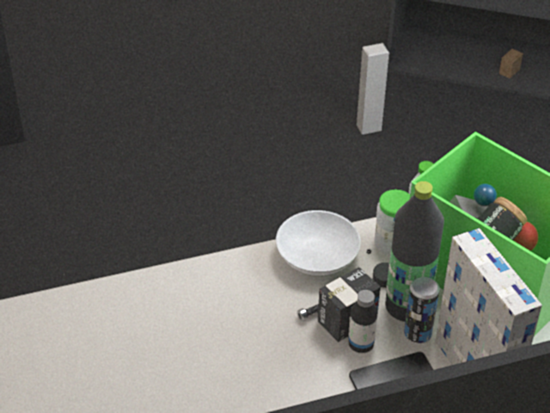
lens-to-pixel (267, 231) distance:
333 cm
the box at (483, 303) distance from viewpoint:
191 cm
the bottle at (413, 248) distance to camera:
203 cm
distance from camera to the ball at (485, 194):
215 cm
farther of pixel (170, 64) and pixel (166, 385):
pixel (170, 64)
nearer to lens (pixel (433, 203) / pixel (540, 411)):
pixel (540, 411)
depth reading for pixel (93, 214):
338 cm
